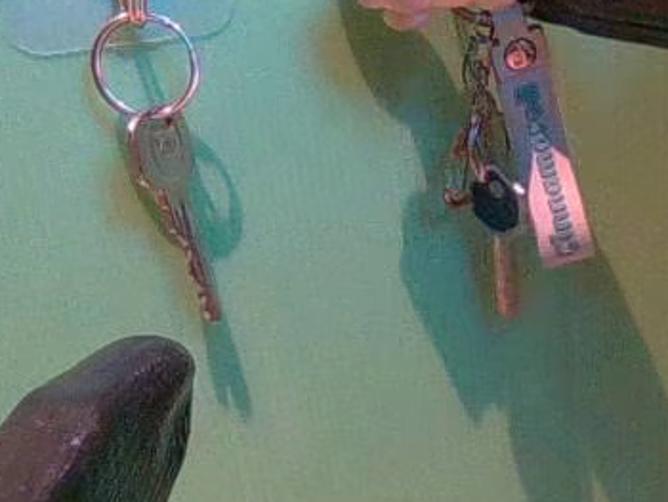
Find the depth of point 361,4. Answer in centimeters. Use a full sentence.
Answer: The distance from the camera to point 361,4 is 20.7 cm.
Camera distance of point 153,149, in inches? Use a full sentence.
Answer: From the viewpoint of this photo, point 153,149 is 7.4 in away.
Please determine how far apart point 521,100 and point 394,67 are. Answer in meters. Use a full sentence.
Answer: Taking depth into account, point 521,100 and point 394,67 are 0.037 m apart.
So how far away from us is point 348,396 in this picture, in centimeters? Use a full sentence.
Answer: The camera sees point 348,396 at a depth of 22.7 cm.
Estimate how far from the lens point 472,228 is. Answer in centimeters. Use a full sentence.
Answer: The distance from the camera to point 472,228 is 23.5 cm.
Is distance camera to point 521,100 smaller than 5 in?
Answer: No
